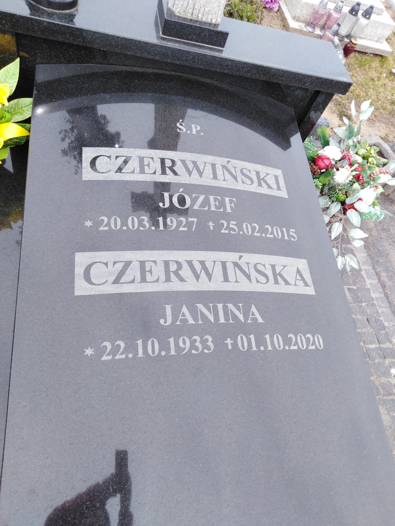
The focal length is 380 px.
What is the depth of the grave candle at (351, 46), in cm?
325.5
